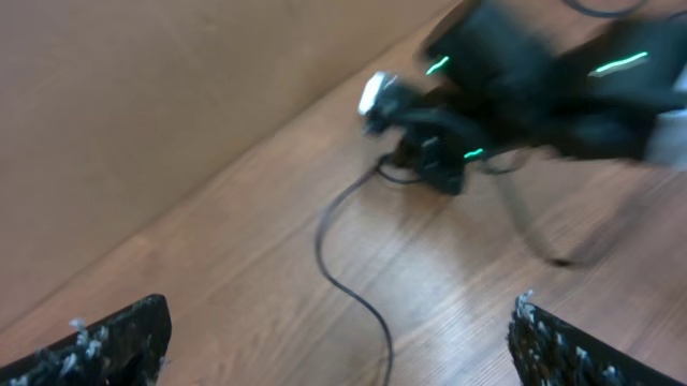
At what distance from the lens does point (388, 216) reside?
0.517 metres

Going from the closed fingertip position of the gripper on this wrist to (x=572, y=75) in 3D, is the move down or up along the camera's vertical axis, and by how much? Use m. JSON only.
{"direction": "up", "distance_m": 0.108}

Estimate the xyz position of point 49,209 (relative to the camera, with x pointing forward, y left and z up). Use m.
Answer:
(0.440, 0.376, -0.021)

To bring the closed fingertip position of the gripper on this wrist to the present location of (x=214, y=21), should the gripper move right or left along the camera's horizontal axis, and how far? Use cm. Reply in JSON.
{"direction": "left", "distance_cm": 14.7}

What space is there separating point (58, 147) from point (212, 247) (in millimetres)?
235

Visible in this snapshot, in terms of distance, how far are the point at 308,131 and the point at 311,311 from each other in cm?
28.8

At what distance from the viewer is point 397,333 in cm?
45.9

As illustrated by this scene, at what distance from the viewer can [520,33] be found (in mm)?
244

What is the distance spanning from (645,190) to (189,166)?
65.7cm

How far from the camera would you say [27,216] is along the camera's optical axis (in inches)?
16.82

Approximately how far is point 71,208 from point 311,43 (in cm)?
39.8

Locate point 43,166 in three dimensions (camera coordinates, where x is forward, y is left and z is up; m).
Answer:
(0.394, 0.344, 0.031)

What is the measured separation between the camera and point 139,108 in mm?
414

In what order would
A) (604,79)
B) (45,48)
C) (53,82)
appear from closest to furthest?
(604,79) → (45,48) → (53,82)

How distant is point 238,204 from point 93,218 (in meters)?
0.201

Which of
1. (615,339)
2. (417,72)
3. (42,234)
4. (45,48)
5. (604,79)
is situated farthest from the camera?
(417,72)

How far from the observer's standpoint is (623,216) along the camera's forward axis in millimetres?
467

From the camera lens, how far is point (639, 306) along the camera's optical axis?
0.429 m

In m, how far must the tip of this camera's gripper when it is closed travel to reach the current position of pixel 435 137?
0.273

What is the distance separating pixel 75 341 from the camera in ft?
0.217

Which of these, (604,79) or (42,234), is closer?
(604,79)

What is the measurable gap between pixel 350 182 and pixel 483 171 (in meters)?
0.200

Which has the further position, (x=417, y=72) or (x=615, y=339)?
(x=417, y=72)

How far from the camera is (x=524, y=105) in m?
0.242

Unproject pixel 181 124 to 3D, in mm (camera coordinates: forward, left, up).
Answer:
(470, 220, 93)

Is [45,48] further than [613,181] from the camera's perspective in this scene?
No

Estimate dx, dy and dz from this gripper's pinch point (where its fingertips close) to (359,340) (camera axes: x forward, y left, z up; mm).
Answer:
(369, -20, -162)
